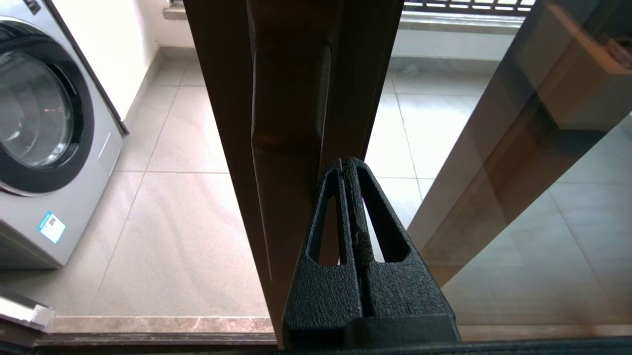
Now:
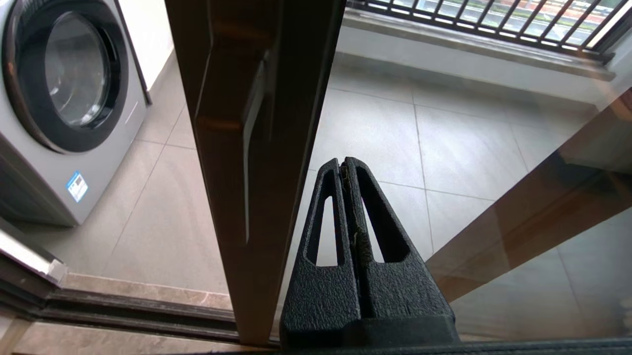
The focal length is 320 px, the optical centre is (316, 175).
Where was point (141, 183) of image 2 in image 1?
[124, 214]
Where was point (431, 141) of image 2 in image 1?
[418, 128]
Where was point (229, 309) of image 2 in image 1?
[222, 332]
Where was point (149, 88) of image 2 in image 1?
[123, 118]
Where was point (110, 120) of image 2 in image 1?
[78, 155]
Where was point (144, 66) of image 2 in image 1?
[114, 97]
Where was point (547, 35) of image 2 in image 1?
[523, 1]
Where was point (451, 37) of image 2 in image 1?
[422, 19]
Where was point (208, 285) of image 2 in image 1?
[199, 309]
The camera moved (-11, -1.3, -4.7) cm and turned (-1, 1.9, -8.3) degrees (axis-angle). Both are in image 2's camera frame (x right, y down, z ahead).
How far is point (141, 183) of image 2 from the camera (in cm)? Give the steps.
Match in image 1: (124, 214)
Lens distortion: small
Corrected for the turn = (124, 214) rotated by (1, -1.9, 8.3) degrees = (106, 180)
Parallax in x = 106 − 141 = -35 px
Pixels from centre = 106 − 316 = -210 px
Depth = (focal length × move right − pixels from centre × move ahead) ÷ parallax = (320 × (-11) − (-210) × (-4.7)) ÷ (-35) = (-3520 − 987) ÷ (-35) = -4507 ÷ (-35) = 128.8 cm
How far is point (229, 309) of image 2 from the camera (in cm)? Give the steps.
Match in image 1: (222, 332)
Lens distortion: small
Corrected for the turn = (222, 332) rotated by (1, -1.9, 8.3) degrees = (190, 311)
Parallax in x = 190 − 229 = -39 px
Pixels from centre = 190 − 316 = -126 px
Depth = (focal length × move right − pixels from centre × move ahead) ÷ parallax = (320 × (-11) − (-126) × (-4.7)) ÷ (-39) = (-3520 − 592.2) ÷ (-39) = -4112.2 ÷ (-39) = 105.4 cm
